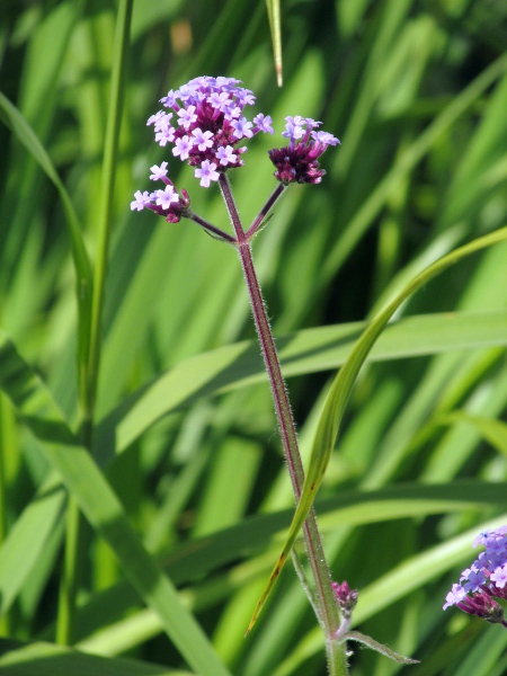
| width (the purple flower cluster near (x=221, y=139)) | 1.4 in |
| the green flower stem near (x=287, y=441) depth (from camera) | 10.5 in |
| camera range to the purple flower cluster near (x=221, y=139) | 10.8 in |
